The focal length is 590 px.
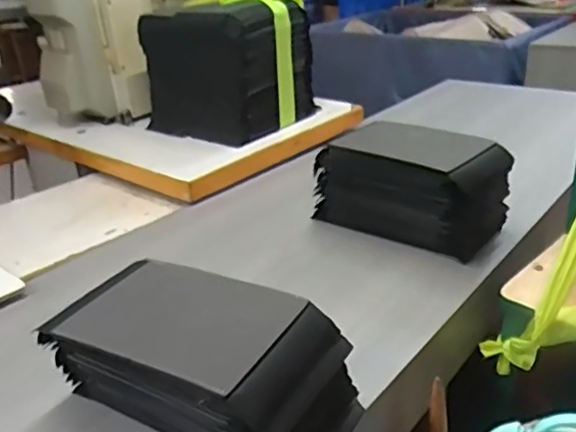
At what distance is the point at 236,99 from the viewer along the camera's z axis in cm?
127.1

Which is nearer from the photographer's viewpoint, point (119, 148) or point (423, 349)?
point (423, 349)

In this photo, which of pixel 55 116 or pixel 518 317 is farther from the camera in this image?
pixel 55 116

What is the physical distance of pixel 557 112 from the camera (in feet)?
4.67

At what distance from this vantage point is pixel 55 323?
612 millimetres

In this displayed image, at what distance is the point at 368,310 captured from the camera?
2.683 ft

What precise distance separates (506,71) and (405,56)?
462 mm

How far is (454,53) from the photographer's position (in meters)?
2.58

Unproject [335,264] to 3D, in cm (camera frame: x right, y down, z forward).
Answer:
(7.6, 7.8, 94.1)

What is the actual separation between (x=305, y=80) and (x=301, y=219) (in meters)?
0.46

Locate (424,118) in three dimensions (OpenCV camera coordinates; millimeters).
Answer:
(344, -245, 1480)

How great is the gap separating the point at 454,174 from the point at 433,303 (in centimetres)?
18.0

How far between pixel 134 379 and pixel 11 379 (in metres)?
0.23

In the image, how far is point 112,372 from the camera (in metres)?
0.60

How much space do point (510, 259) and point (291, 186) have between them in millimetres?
466

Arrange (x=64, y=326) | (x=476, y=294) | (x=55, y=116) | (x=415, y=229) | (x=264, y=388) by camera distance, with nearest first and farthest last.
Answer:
(x=264, y=388) → (x=64, y=326) → (x=476, y=294) → (x=415, y=229) → (x=55, y=116)

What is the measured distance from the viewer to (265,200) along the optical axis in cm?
116.1

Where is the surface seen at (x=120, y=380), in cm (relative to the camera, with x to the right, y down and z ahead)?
(-17.0, 16.7, 59.3)

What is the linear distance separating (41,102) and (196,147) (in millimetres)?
495

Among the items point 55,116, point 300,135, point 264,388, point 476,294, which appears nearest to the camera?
point 264,388

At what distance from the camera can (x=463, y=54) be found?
255.7cm

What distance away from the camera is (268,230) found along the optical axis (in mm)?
1053
